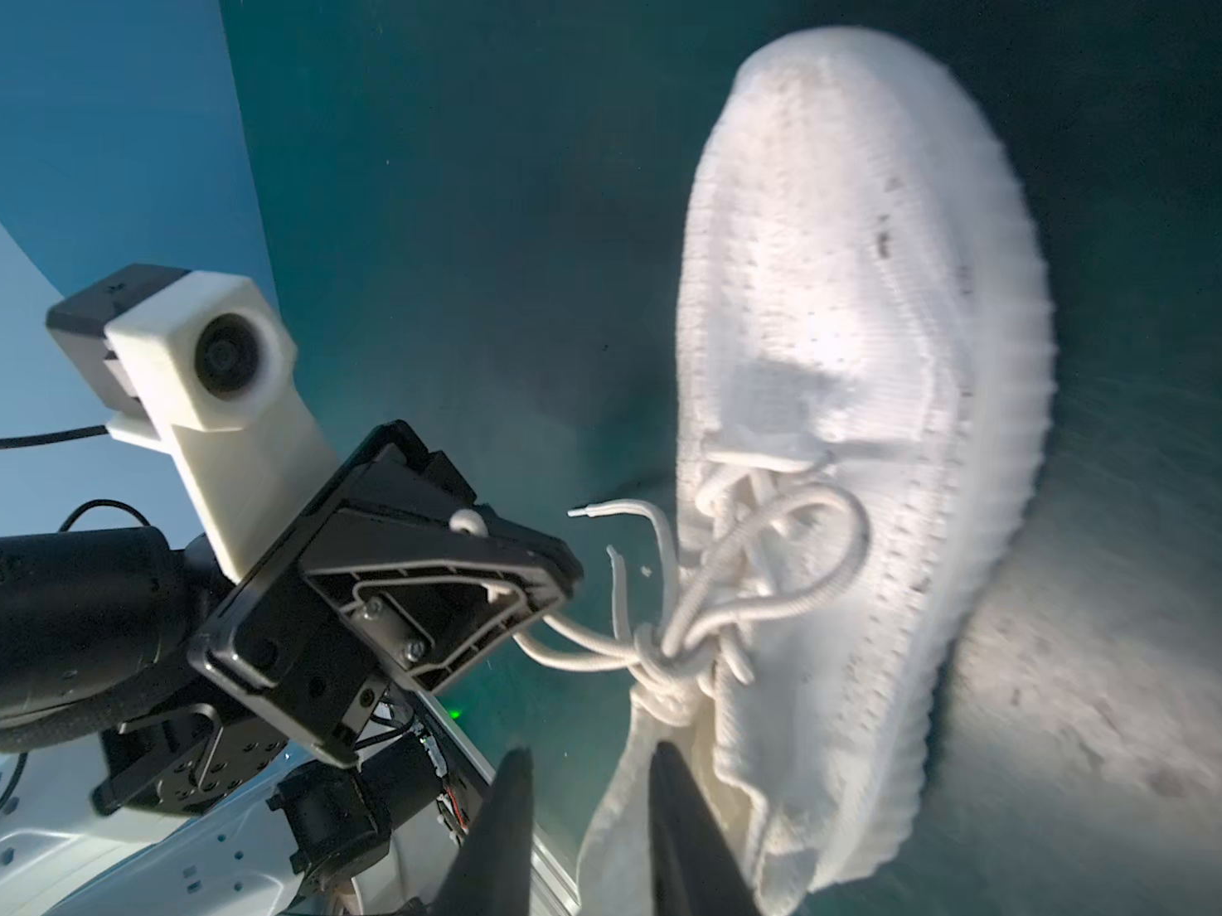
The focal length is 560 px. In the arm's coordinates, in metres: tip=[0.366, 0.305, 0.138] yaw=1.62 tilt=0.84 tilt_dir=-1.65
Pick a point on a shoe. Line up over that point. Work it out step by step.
Shoe: at (865, 346)
Spot straight below the gripper: (797, 593)
Gap right in the image ≈ -0.001 m
Gap up in the image ≈ 0.055 m
Image right, in the arm's axes = (cos(yaw), sin(yaw)) = (cos(1.62), sin(1.62)) = (-0.049, 0.999)
Image up, in the arm's axes = (-sin(yaw), cos(yaw)) = (-0.999, -0.049)
Move = gap right * image right + gap up * image up = -0.001 * (-0.049, 0.999) + 0.055 * (-0.999, -0.049) = (-0.055, -0.004) m
Goal = tip + move = (0.366, 0.305) + (-0.055, -0.004) = (0.311, 0.301) m
Distance to move = sqrt((-0.055)^2 + (-0.004)^2) = 0.055 m
Lined up before the move (within 0.02 m)? 0.055 >= 0.02, so no
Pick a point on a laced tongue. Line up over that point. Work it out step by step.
Laced tongue: at (705, 627)
Spot straight below the gripper: (797, 593)
Gap right in the image ≈ -0.018 m
Gap up in the image ≈ -0.012 m
Image right, in the arm's axes = (cos(yaw), sin(yaw)) = (cos(1.62), sin(1.62)) = (-0.049, 0.999)
Image up, in the arm's axes = (-sin(yaw), cos(yaw)) = (-0.999, -0.049)
Move = gap right * image right + gap up * image up = -0.018 * (-0.049, 0.999) + (-0.012) * (-0.999, -0.049) = (0.013, -0.017) m
Goal = tip + move = (0.366, 0.305) + (0.013, -0.017) = (0.379, 0.288) m
Distance to move = sqrt(0.013^2 + (-0.017)^2) = 0.021 m
Lined up before the move (within 0.02 m)? 0.021 >= 0.02, so no
